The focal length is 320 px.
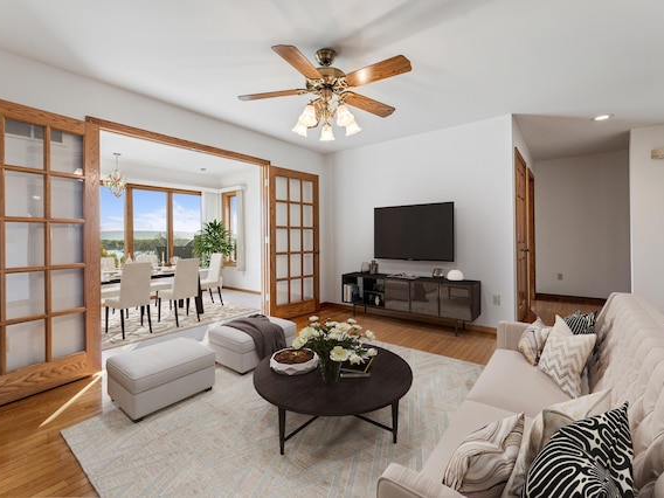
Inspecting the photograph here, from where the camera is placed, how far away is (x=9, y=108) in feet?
7.86

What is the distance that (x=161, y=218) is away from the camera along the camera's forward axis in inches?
279

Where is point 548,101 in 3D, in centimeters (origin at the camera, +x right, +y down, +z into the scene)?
(226, -154, 339)

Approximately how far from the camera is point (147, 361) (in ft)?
7.38

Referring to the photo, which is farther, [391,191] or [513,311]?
[391,191]

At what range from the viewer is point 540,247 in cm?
630

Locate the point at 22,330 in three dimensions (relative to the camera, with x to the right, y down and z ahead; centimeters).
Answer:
(-245, 64, 250)

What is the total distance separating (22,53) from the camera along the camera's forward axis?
7.90ft

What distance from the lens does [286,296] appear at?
194 inches

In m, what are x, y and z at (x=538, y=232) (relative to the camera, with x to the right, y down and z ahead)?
(3.99, -0.33, 6.31)

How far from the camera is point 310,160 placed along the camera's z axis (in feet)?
17.4

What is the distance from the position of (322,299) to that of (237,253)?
2751 millimetres

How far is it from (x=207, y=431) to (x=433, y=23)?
3009 mm

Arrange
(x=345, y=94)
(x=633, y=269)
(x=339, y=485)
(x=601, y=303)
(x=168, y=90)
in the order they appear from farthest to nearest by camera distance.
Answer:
(x=601, y=303) → (x=633, y=269) → (x=168, y=90) → (x=345, y=94) → (x=339, y=485)

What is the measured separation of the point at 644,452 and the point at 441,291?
322 centimetres

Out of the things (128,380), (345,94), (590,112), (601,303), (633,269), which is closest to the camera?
(128,380)

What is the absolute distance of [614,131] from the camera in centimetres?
443

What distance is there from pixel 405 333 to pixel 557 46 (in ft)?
10.3

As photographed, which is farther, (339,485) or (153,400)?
(153,400)

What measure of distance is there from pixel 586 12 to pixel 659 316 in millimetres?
1866

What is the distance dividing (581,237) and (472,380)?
15.7 feet

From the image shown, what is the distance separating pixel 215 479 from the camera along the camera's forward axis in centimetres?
161
